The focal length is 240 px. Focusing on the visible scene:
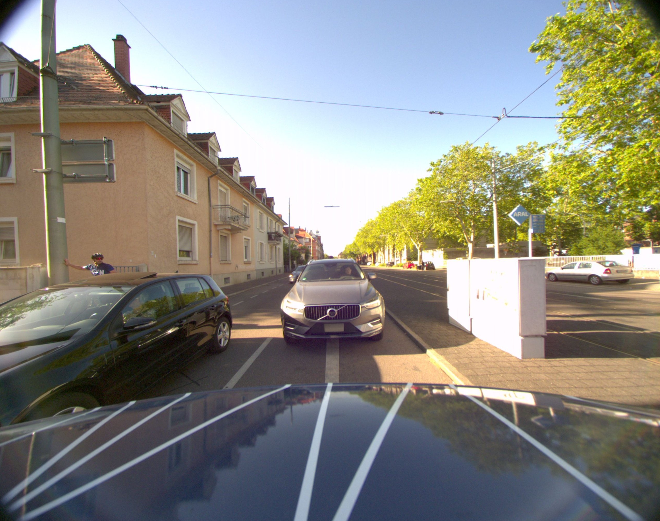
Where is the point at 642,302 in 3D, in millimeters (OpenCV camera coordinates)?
(10391, 1398, 7809)

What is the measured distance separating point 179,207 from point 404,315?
36.6ft

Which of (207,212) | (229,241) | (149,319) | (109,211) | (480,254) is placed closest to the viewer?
(149,319)

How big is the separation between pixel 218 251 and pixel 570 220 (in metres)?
57.8

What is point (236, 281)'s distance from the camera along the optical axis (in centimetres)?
1767

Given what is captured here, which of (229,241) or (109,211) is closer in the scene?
(109,211)

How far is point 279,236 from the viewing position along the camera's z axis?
30.0 m

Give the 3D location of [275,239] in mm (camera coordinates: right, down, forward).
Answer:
(-6185, -2364, 27000)

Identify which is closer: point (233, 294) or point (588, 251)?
point (233, 294)

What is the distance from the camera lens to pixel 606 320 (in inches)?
219

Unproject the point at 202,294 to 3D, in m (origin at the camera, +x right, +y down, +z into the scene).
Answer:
(-2.22, 0.59, 4.10)

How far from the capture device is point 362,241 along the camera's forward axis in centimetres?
7503

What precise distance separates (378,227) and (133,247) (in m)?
54.8

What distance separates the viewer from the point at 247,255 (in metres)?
20.8

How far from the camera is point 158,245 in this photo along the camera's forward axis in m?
9.90

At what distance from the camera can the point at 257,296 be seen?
12.3 metres

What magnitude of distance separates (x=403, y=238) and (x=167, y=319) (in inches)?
1923

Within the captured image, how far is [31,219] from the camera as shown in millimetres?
9243

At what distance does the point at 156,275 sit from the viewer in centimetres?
976

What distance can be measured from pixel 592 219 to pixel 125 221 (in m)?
57.9

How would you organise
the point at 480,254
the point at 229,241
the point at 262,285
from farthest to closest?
the point at 480,254
the point at 262,285
the point at 229,241

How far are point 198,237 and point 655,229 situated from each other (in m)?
59.7

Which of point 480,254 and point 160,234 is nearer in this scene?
point 160,234
